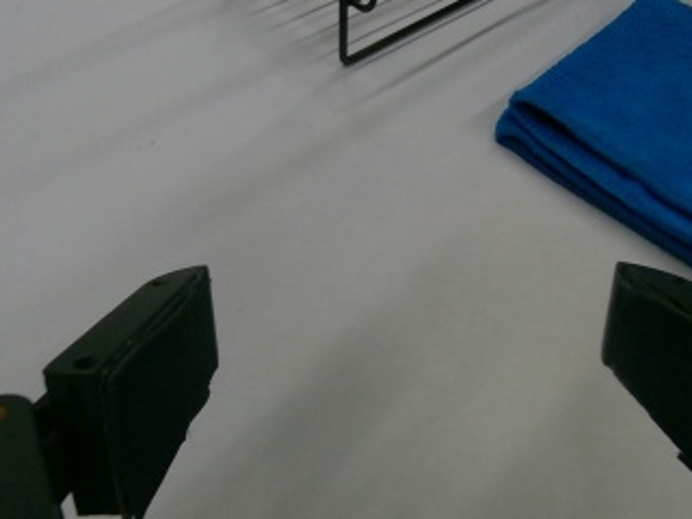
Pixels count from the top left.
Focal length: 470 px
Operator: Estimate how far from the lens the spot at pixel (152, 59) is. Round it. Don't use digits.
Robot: Twenty-four centimetres.
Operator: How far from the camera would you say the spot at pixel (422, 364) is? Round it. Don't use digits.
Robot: Sixteen centimetres.
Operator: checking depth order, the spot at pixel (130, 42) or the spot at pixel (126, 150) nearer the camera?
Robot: The spot at pixel (126, 150).
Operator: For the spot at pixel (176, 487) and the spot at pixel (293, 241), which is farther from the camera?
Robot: The spot at pixel (293, 241).
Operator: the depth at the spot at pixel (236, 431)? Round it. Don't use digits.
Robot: Fourteen centimetres.
